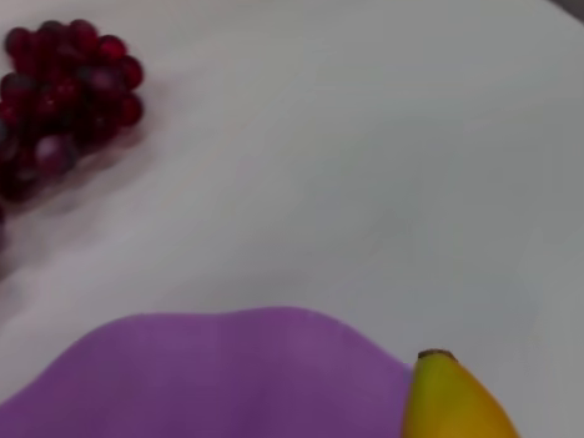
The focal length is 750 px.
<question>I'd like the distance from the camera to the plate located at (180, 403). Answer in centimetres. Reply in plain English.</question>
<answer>29.2 centimetres, roughly.</answer>
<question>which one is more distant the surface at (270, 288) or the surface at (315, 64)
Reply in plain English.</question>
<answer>the surface at (315, 64)</answer>
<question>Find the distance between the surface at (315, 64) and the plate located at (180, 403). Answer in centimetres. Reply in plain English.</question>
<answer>roughly 24.1 centimetres</answer>
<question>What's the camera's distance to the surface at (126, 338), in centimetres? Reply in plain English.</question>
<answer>Roughly 28.0 centimetres.</answer>
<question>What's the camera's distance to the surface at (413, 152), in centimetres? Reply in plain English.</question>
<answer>About 42.0 centimetres from the camera.</answer>
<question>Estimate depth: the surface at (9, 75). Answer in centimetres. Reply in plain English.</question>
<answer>Around 37.0 centimetres.</answer>
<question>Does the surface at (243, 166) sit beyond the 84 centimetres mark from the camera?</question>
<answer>Nope</answer>
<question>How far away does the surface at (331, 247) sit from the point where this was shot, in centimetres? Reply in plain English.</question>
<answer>I'd say 37.6 centimetres.</answer>
